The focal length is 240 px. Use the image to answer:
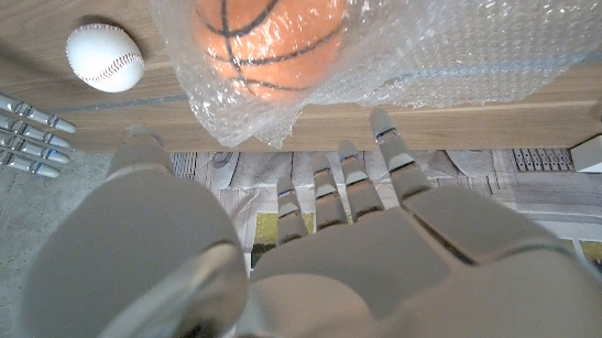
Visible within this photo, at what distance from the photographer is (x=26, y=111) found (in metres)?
0.332

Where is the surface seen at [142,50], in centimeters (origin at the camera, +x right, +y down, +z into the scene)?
(-21.6, -14.9, 33.0)

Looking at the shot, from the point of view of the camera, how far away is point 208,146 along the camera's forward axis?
0.669m

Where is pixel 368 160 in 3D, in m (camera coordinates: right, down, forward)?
(0.157, -0.019, 0.572)

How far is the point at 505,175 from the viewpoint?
1.600ft

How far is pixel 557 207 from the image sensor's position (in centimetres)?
45.0

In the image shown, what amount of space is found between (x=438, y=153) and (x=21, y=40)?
0.732 meters

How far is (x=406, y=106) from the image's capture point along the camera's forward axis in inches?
15.47

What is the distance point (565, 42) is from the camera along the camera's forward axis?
256mm

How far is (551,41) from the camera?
0.838ft

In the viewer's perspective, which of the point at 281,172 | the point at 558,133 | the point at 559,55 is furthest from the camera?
the point at 281,172

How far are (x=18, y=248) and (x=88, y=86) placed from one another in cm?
58.6

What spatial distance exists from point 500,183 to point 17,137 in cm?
79.5

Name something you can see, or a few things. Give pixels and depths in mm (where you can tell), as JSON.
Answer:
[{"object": "basketball", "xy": [270, 26]}, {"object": "white baseball", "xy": [105, 58], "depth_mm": 275}]

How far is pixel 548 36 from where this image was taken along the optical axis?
252mm

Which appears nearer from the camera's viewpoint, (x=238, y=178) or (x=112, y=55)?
(x=112, y=55)

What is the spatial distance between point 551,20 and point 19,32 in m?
0.621

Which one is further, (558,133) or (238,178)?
(238,178)
